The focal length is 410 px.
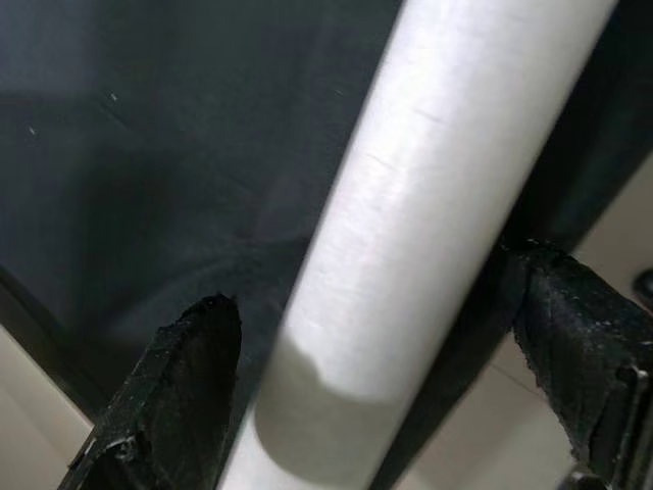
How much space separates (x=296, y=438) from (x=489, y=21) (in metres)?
0.088

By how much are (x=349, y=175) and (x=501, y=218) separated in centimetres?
3.3

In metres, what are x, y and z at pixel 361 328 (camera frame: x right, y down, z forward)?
(0.007, 0.017, 0.082)

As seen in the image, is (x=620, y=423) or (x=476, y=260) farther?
(x=476, y=260)

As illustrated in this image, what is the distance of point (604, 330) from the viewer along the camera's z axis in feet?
0.222

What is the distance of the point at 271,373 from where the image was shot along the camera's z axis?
0.094 metres

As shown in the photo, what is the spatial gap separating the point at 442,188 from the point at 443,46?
24 millimetres

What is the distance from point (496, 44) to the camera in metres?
0.067

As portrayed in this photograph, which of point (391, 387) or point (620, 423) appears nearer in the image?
point (620, 423)

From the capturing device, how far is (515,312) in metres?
0.089

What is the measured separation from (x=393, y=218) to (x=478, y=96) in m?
0.026

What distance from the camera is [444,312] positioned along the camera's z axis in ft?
0.284

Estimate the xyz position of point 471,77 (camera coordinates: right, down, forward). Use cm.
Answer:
(2.5, -2.8, 7.0)

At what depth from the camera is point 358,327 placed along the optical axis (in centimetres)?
8.2

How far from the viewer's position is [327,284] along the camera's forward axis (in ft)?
0.277

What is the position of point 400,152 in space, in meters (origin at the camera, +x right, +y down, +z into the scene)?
(0.013, -0.016, 0.075)

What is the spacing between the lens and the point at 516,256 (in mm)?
85

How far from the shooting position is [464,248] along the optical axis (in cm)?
8.3

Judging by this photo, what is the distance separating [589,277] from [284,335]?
0.207 ft
